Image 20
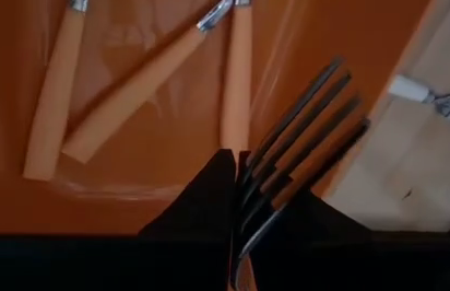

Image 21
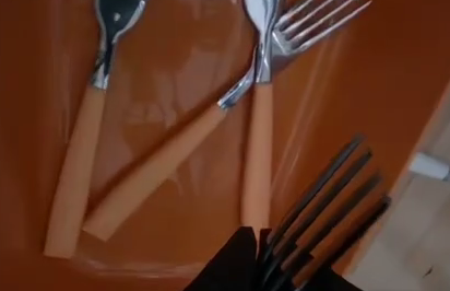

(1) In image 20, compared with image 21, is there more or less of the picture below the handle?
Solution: more
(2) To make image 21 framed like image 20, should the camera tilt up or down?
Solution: down
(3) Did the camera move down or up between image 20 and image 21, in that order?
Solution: up
